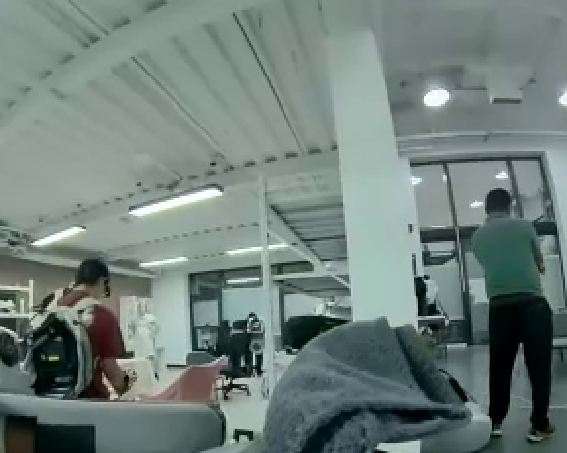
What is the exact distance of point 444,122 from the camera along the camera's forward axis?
5.940 meters

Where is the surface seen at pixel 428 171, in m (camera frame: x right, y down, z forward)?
(3.337, -1.383, 6.619)

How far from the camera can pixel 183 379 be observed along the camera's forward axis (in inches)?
81.27

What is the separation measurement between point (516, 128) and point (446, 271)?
11.903ft

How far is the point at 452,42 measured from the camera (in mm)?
4578

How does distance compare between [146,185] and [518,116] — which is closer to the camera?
[146,185]

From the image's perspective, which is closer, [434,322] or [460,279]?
[434,322]

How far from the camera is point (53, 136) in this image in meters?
2.305

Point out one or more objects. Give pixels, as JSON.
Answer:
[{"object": "cloth", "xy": [332, 391]}]

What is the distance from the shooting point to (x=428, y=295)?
17.555ft

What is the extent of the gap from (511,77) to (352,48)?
17.350ft

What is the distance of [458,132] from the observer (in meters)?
5.922

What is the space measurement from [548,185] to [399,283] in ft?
23.517

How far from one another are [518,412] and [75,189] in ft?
16.343

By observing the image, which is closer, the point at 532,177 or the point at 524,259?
the point at 524,259

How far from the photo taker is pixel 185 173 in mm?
3287

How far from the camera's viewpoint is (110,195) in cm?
350.7

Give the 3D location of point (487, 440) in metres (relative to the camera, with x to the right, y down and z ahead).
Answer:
(1.249, 1.229, 1.252)
